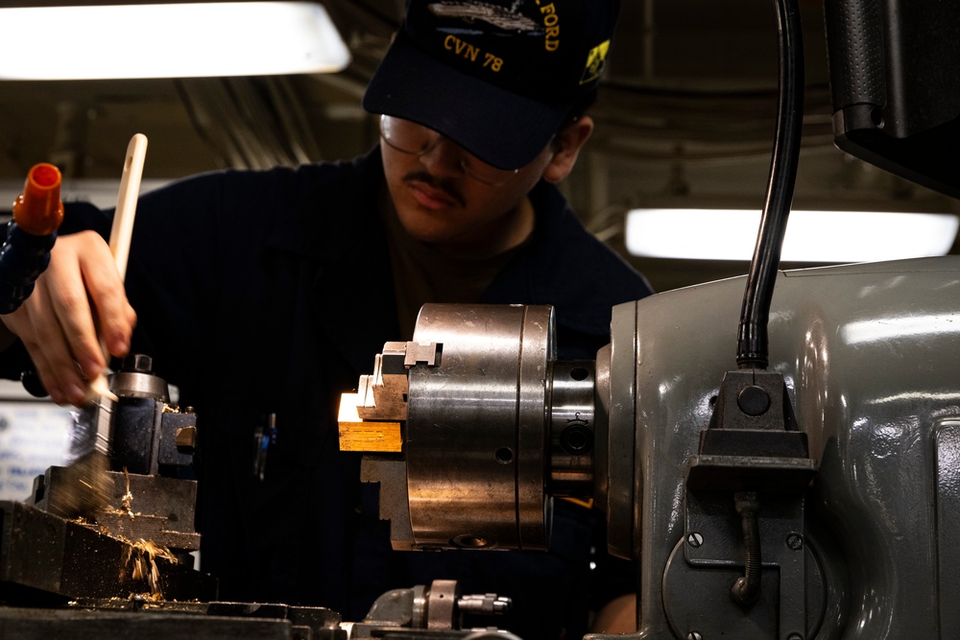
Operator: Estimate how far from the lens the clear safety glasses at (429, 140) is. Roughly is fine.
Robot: 55 in
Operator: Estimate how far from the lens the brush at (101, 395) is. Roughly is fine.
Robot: 41 in
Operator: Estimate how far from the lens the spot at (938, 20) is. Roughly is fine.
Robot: 38 in
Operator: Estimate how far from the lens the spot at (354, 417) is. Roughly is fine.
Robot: 40 in
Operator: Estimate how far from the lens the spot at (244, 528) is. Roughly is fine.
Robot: 56 in
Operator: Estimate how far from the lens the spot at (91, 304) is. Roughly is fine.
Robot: 43 in
